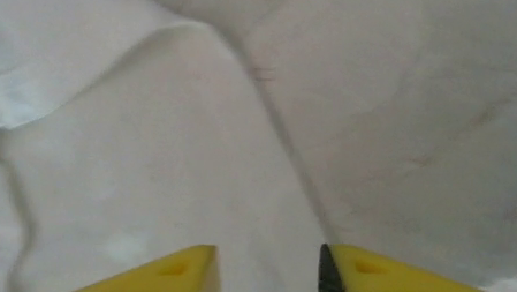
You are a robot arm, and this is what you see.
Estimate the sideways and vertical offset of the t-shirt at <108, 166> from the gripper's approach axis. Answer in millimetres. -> To center the t-shirt at <108, 166> on the tool axis, the gripper moves 59 millimetres to the left and 25 millimetres down.
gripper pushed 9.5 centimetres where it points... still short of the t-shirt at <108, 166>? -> No.
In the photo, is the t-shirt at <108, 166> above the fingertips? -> Yes.
